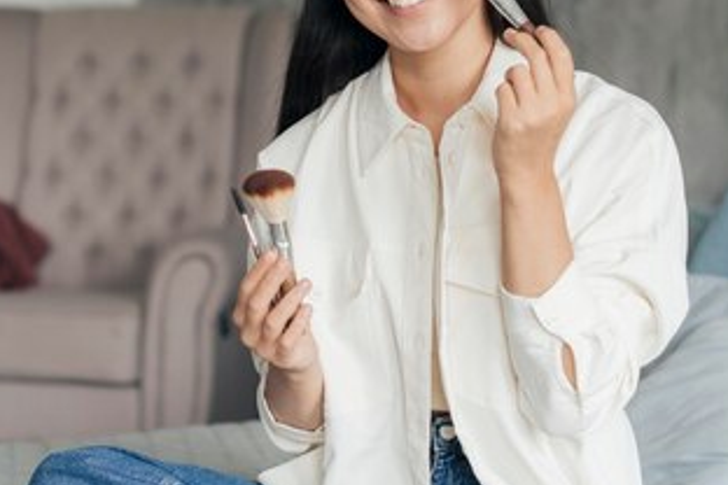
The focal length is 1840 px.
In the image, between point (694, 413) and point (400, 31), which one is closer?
point (400, 31)

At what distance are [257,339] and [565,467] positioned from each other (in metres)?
0.33

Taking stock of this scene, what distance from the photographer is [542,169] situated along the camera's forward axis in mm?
1702

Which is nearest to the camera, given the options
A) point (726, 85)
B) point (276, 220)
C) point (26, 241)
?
point (276, 220)

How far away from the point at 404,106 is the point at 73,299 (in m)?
2.48

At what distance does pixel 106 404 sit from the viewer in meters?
4.16

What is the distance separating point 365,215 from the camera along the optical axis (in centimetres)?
198

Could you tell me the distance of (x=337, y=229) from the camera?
6.61ft

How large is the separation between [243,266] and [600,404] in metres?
2.44

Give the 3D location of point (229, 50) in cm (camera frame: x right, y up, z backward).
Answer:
(-34, 49, -471)

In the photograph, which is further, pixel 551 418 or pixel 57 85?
pixel 57 85

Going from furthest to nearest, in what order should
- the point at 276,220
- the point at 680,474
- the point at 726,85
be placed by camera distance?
the point at 726,85 > the point at 680,474 > the point at 276,220

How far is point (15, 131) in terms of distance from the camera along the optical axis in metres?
4.88

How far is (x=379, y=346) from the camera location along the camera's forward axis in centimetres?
194

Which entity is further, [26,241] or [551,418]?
[26,241]

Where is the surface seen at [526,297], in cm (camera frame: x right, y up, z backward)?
(15, -5, -169)

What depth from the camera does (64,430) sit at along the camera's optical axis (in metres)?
4.19

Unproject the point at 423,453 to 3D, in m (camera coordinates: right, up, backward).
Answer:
(0.06, -0.21, -1.85)

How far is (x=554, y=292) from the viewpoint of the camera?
169 cm

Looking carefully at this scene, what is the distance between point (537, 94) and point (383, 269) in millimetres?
335

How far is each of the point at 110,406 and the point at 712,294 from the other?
1.79m

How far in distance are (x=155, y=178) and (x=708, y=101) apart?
66.6 inches

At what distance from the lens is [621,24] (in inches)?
149
